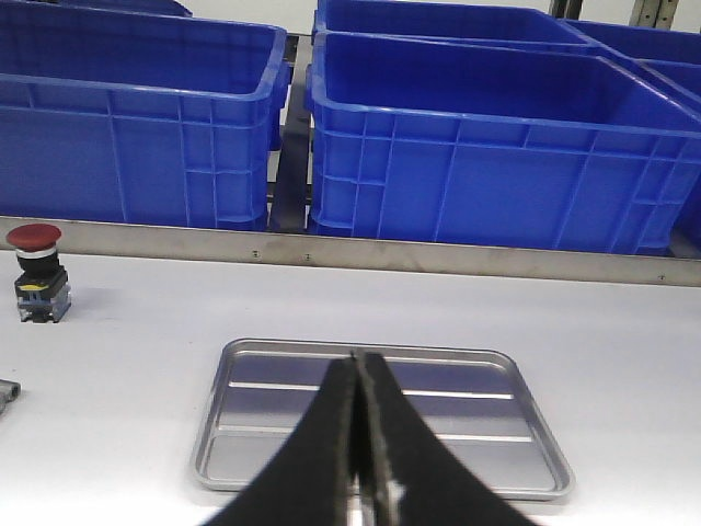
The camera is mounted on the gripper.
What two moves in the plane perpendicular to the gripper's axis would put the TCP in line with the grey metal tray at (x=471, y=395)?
0.090 metres right, 0.178 metres down
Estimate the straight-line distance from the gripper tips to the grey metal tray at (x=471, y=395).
about 0.322 metres
